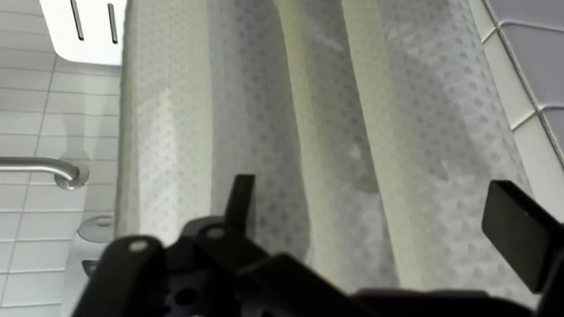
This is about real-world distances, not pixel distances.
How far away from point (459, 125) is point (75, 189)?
1034 mm

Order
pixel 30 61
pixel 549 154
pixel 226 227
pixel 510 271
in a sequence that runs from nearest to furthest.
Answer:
pixel 226 227, pixel 510 271, pixel 549 154, pixel 30 61

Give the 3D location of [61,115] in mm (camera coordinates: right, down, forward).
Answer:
(-591, -116, 1143)

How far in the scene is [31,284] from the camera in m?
0.918

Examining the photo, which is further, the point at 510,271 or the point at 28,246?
the point at 28,246

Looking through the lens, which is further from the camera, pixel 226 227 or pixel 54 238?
pixel 54 238

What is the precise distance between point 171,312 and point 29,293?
972 mm

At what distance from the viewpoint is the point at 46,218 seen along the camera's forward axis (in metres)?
0.988

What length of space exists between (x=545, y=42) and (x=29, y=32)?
4.440 ft

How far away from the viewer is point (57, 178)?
1.031 m

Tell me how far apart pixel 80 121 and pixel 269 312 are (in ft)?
3.922

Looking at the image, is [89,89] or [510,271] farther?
[89,89]

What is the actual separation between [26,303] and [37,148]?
384 mm

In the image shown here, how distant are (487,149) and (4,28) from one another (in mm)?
1424

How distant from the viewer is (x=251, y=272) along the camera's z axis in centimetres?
9.2

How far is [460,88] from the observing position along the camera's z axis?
0.641ft

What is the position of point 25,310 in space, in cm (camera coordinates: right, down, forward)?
(-52.8, 31.4, 89.4)

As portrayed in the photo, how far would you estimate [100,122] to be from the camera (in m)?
1.157

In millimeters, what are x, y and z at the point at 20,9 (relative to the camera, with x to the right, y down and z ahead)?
(-780, -447, 1271)

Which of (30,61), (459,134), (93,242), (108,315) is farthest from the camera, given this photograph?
(30,61)

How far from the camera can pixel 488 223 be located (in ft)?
0.515

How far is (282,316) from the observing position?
3.28 inches

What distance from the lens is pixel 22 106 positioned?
1.129 m
